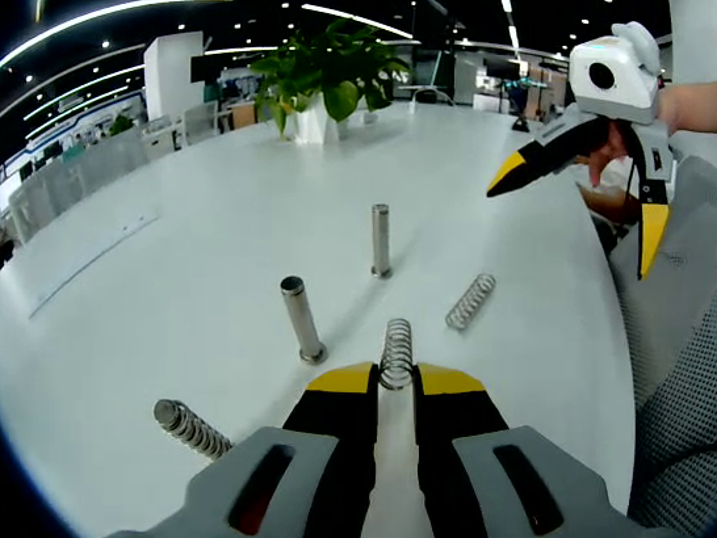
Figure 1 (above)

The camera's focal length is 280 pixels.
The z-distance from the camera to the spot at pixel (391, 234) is 0.27 m.
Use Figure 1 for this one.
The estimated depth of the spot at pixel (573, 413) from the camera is 0.11 m.
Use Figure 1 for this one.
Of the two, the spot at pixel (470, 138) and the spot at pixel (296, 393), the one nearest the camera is the spot at pixel (296, 393).
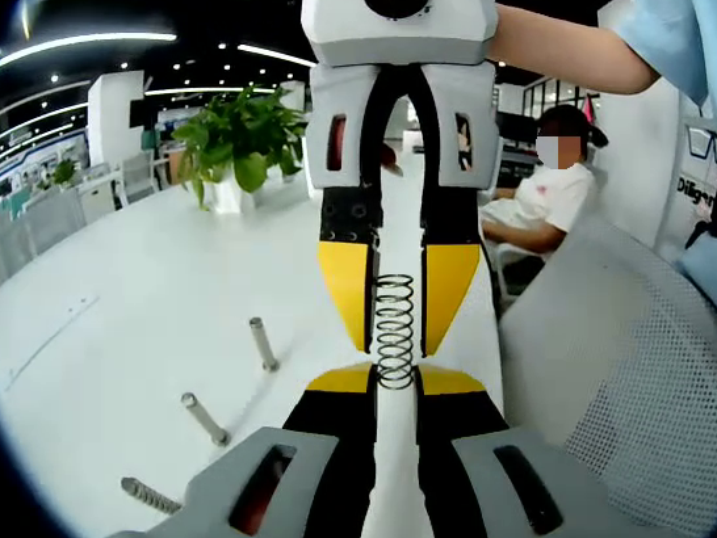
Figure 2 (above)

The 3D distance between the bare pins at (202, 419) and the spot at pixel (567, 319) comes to 0.30 m.
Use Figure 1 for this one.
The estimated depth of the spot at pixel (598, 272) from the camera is 0.20 m.
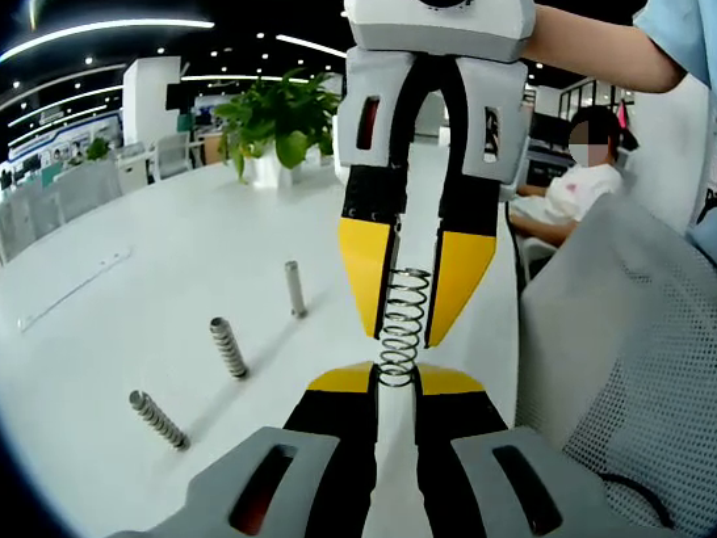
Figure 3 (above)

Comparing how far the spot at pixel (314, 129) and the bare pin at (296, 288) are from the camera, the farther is the spot at pixel (314, 129).
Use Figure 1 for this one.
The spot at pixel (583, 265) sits 0.21 m from the camera.
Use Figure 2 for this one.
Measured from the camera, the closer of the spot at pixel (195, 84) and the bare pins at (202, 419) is the bare pins at (202, 419).
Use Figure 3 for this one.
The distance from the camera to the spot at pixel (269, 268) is 0.35 m.
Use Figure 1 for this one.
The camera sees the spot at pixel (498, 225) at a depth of 0.27 m.
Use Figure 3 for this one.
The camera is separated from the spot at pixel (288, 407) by 0.18 m.
